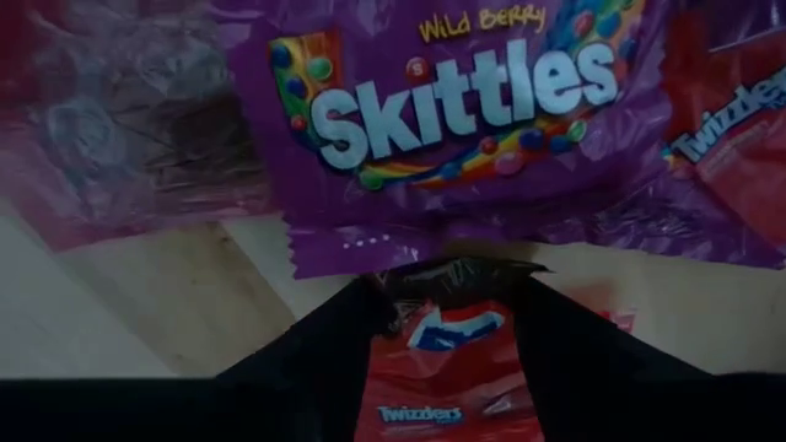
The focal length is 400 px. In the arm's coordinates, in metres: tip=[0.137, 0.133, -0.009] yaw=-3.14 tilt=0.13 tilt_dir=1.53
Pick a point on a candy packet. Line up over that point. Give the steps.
Candy packet: pixel (129, 161)
Going straight down, the gripper lands at: (435, 291)
Gap right in the picture ≈ -0.070 m
Gap up in the picture ≈ 0.038 m
Picture right, in the arm's axes = (cos(yaw), sin(yaw)) = (cos(-3.14), sin(-3.14)) = (-1.000, -0.002)
Picture up, in the arm's axes = (-sin(yaw), cos(yaw)) = (0.002, -1.000)
Move = gap right × picture right + gap up × picture up = -0.070 × (-1.000, -0.002) + 0.038 × (0.002, -1.000) = (0.070, -0.038) m
Target = tip + move = (0.137, 0.133) + (0.070, -0.038) = (0.207, 0.095) m
Length of the move = √(0.070² + (-0.038)²) = 0.080 m
Already lined up (within 0.02 m)? 0.080 ≥ 0.02, so no
